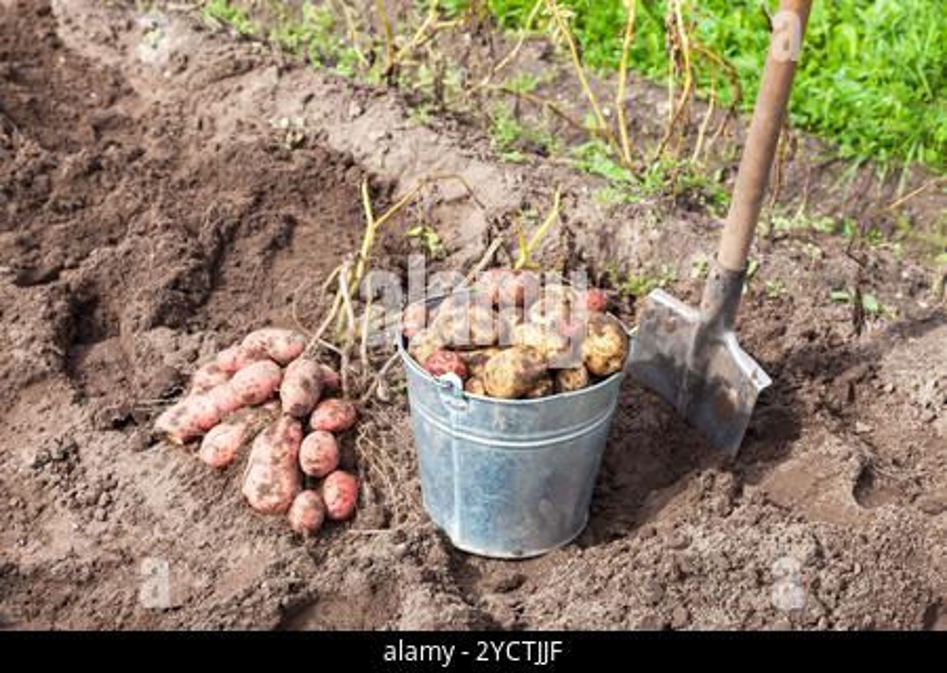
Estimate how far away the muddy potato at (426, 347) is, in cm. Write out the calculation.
Edges: (412, 357), (438, 335)
True span: about 7.6 cm
Apparent span = sqrt((438 - 412)^2 + (357 - 335)^2) = 34 px
Focal length: about 1220 px
Distance = focal length * true span / apparent span = 1220 * 7.6 / 34 = 272.7 cm
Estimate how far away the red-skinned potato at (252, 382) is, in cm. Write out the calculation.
Edges: (235, 394), (281, 368)
True span: about 13.2 cm
Apparent span = sqrt((281 - 235)^2 + (394 - 368)^2) = 53 px
Distance = focal length * true span / apparent span = 1220 * 13.2 / 53 = 303.8 cm
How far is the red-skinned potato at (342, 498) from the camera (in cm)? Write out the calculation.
Edges: (340, 469), (340, 521)
True span: about 12.5 cm
Apparent span = 521 - 469 = 52 px
Distance = focal length * true span / apparent span = 1220 * 12.5 / 52 = 293.3 cm
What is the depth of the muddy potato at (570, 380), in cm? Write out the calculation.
Edges: (555, 383), (590, 374)
True span: about 7.8 cm
Apparent span = sqrt((590 - 555)^2 + (383 - 374)^2) = 36 px
Distance = focal length * true span / apparent span = 1220 * 7.8 / 36 = 264.3 cm
